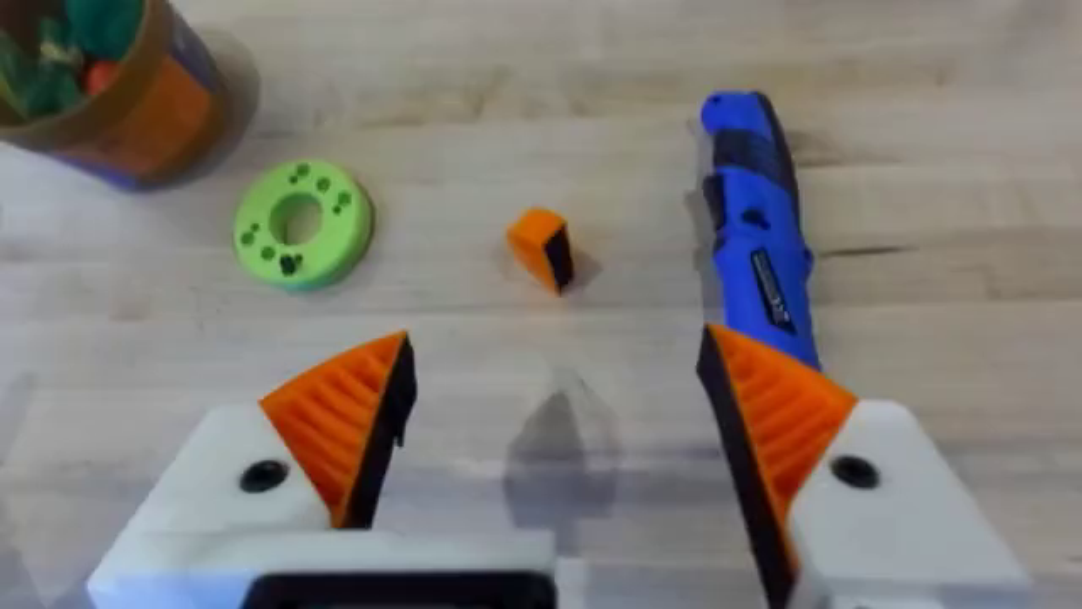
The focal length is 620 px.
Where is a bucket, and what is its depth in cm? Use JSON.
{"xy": [141, 129], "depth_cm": 39.3}
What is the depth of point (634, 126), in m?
0.425
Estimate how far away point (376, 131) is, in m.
0.445
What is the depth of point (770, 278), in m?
0.343
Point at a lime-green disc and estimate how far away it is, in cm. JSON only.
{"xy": [301, 268], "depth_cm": 40.1}
